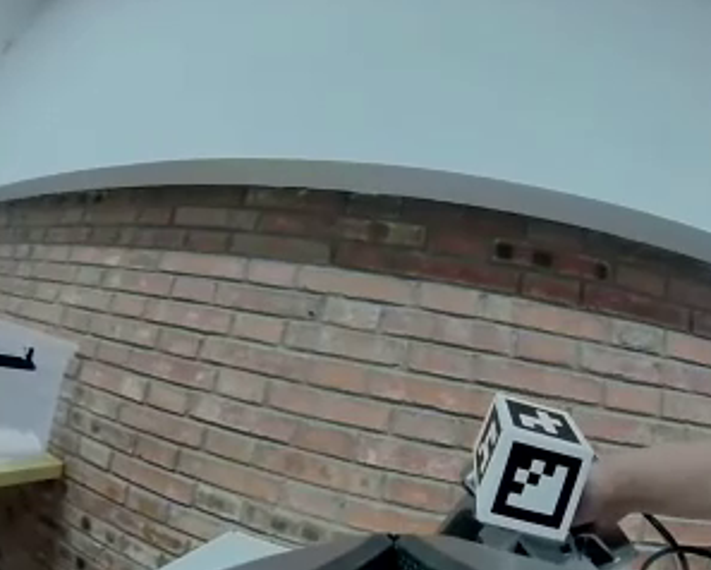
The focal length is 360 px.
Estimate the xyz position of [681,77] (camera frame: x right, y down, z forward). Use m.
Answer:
(0.665, -0.489, 0.569)

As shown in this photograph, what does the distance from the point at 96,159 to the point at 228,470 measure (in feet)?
2.59

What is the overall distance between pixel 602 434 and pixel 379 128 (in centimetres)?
67.6

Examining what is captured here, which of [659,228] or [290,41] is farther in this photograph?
[290,41]

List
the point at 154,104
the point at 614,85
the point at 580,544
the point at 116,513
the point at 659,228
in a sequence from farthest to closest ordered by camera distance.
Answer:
the point at 154,104
the point at 116,513
the point at 614,85
the point at 659,228
the point at 580,544

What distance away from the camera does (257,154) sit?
678 millimetres

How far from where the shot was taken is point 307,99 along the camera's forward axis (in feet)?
2.30

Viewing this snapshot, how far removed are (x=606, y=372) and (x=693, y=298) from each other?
262 mm

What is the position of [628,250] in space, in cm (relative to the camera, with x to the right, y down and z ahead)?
(53.5, -9.2, 61.0)

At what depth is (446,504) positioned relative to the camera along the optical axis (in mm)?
530

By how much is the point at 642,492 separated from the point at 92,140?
123.0 centimetres

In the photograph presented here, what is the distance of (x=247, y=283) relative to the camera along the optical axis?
75.5 centimetres

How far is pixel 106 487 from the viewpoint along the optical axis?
0.68m

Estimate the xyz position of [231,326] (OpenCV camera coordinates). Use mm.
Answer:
(-257, 81, 731)

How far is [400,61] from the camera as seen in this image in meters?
0.69

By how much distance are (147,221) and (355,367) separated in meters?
0.66

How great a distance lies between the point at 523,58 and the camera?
641 millimetres

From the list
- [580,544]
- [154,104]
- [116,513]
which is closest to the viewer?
[580,544]

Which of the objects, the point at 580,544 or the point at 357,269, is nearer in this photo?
the point at 580,544

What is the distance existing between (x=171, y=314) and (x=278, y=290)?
10.41 inches

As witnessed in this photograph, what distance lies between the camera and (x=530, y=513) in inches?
7.28

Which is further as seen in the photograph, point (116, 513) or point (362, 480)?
point (116, 513)

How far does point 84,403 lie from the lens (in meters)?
0.76
